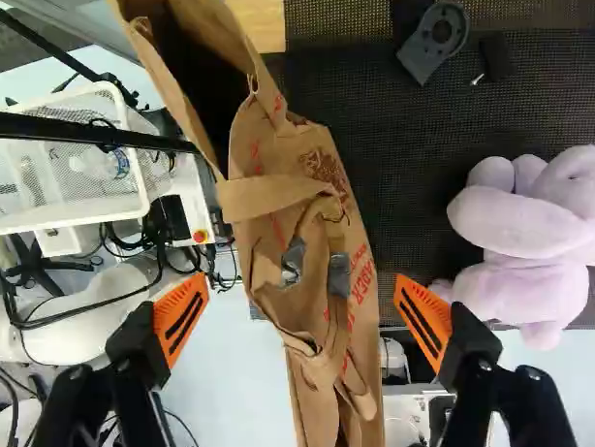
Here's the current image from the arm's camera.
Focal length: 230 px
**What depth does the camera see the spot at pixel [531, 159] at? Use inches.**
approximately 13.1 in

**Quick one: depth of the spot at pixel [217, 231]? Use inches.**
approximately 24.5 in

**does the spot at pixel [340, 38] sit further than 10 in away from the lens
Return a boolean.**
true

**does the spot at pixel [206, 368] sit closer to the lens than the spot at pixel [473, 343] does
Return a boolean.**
false

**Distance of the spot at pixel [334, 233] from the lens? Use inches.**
approximately 11.1 in

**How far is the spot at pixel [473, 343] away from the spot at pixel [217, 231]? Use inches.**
approximately 23.5 in

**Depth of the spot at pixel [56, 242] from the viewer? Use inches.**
approximately 22.7 in

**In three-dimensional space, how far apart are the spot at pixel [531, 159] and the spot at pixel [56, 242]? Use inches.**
approximately 39.3 in

